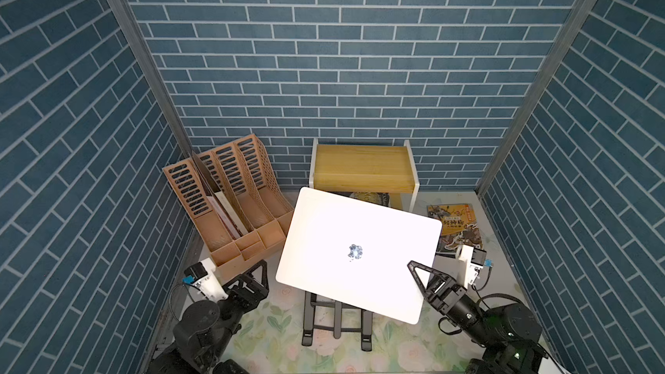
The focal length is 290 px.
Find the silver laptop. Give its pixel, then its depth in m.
(357, 253), 0.589 m
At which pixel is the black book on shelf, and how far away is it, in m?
(375, 197), 0.971 m
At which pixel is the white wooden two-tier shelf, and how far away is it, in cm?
(387, 174), 82.4 cm
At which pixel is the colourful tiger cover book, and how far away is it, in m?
(459, 228), 1.083 m
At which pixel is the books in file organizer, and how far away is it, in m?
(235, 229), 0.938 m
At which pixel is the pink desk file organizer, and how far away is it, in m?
(238, 205), 1.023 m
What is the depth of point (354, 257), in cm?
59.1
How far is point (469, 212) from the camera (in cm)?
112.5
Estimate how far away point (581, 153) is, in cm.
76.5
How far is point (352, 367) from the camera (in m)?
0.80
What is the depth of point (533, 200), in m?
0.94
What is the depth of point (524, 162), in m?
1.00
